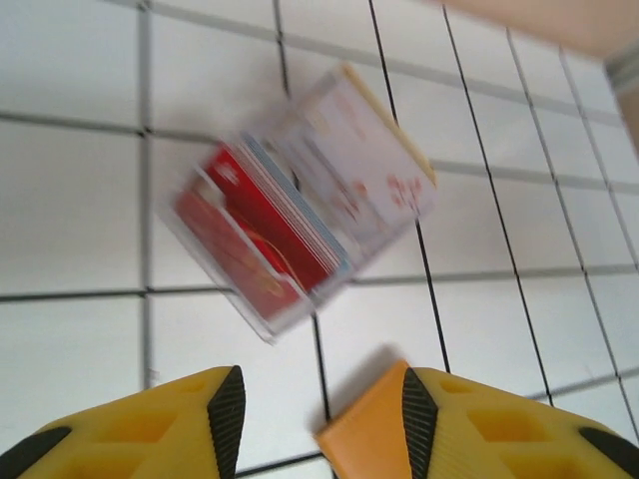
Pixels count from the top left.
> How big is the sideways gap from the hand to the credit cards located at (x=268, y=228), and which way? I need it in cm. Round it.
3 centimetres to the left
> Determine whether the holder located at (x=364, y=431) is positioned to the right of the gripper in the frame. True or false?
true
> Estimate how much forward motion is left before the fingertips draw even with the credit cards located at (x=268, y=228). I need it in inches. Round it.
5 inches
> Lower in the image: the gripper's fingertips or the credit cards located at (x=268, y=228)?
the gripper's fingertips
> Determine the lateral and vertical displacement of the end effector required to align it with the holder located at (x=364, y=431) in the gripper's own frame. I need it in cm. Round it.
3 centimetres to the right, 13 centimetres down
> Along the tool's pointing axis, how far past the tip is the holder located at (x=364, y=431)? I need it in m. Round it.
0.09 metres
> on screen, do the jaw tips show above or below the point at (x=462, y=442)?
above
